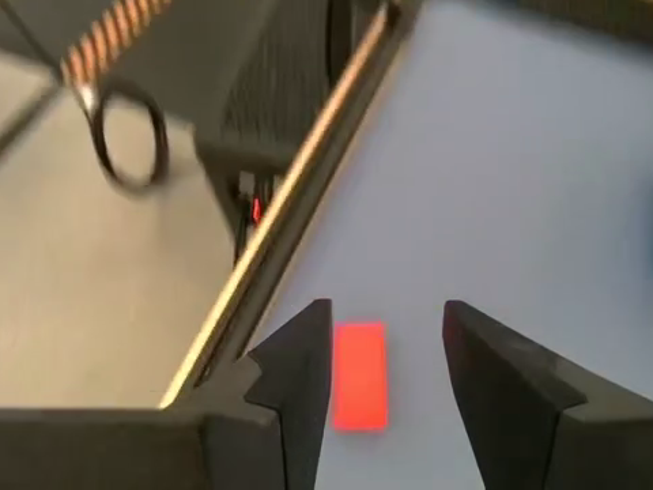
1. What distance separates the magenta-red block at (x=362, y=373) from the camera? Roughly is fine.
I'd estimate 26cm.
2. Could you tell me how far apart the spot at pixel (x=162, y=225) and the spot at pixel (x=376, y=170) really are? Roughly is fine.
They're about 107cm apart.
3. Along the viewing direction, how far away is the spot at pixel (x=376, y=170)? Roughly is fine.
Approximately 34cm.
4. How far off is the spot at pixel (x=377, y=45) from whoever took this picture? Roughly is fine.
I'd say 38cm.
